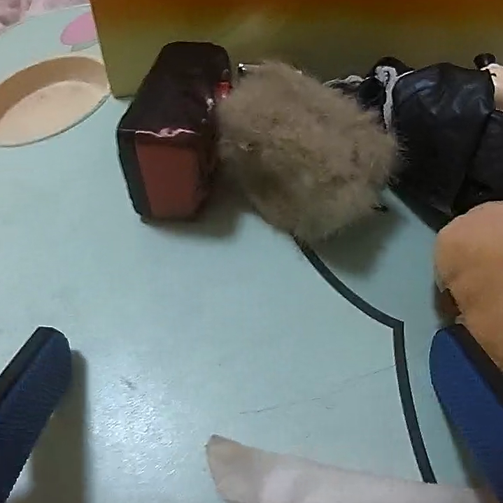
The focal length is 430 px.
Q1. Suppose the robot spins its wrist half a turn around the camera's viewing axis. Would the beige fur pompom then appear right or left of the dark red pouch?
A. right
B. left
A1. B

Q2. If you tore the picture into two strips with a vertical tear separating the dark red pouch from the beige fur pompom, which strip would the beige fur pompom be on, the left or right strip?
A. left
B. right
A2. B

